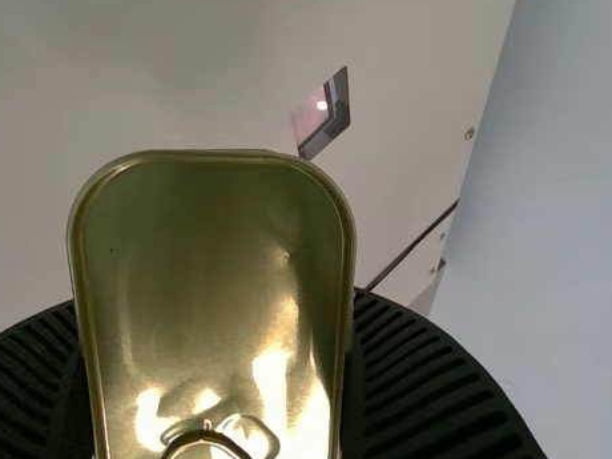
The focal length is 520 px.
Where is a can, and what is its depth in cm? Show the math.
Pixel: (213, 289)
Endpoints: (85, 361), (342, 361)
Size in pixels = 342 - 85 = 257 px
Actual size ≈ 5.2 cm
Depth = focal length * actual size / size in pixels = 520 * 5.2 / 257 = 10.5 cm
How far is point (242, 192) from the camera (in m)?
0.099
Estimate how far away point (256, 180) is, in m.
0.098
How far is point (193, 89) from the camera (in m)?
0.267
